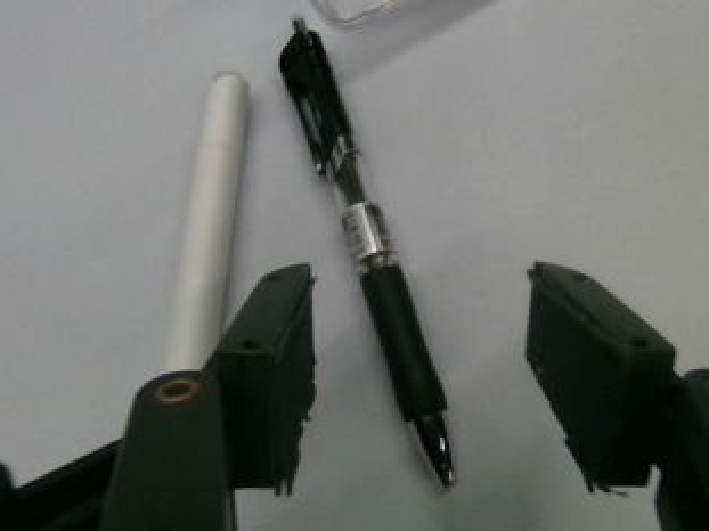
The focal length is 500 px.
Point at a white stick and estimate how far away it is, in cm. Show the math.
Pixel: (206, 215)
Edges: (187, 220), (232, 226)
Apparent span = sqrt((232 - 187)^2 + (226 - 220)^2) = 45 px
Real span ≈ 1.2 cm
Distance = focal length * real span / apparent span = 500 * 1.2 / 45 = 13.3 cm
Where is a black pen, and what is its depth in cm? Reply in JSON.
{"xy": [368, 240], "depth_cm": 13.1}
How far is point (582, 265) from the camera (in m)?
0.14
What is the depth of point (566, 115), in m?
0.15
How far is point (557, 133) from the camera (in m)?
0.15
